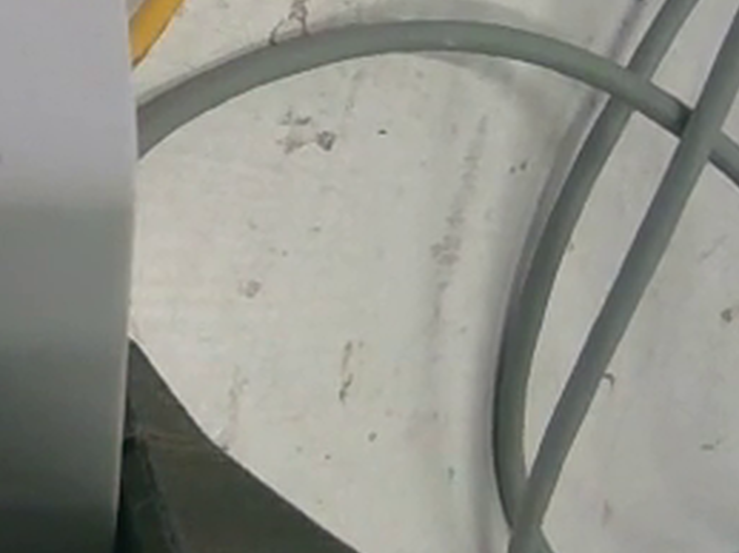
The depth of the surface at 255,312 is 26 centimetres.
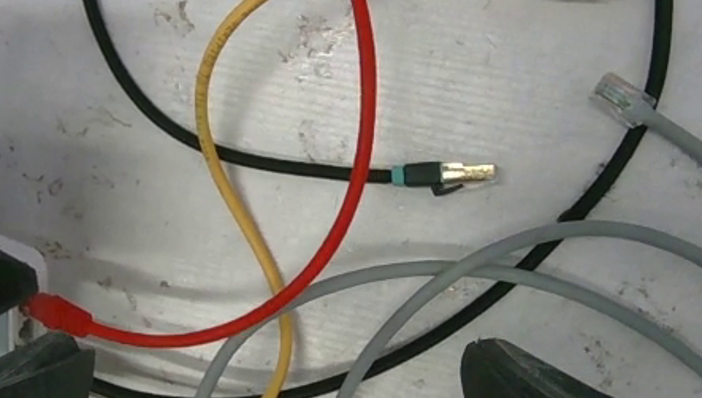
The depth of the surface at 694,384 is 29 centimetres.
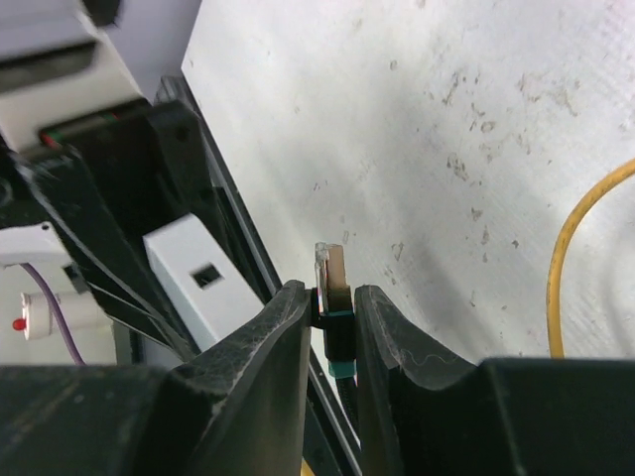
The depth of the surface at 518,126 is 25 centimetres.
